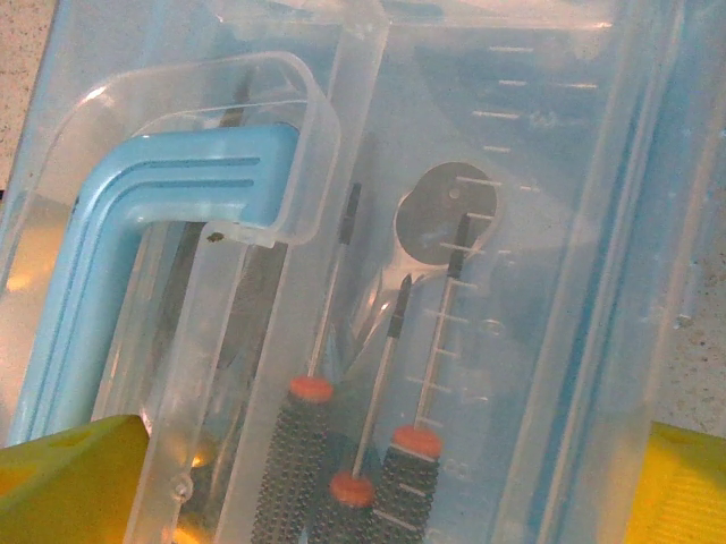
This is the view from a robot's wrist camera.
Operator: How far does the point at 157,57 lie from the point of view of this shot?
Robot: Approx. 26.3 centimeters.
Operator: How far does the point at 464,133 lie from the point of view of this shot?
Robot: Approx. 19.4 centimeters.
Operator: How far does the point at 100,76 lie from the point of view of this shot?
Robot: Approx. 27.8 centimeters.
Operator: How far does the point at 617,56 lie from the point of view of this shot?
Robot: Approx. 17.4 centimeters.
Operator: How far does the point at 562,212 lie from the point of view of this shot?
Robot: Approx. 17.5 centimeters.
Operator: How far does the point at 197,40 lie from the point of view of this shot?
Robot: Approx. 25.4 centimeters.
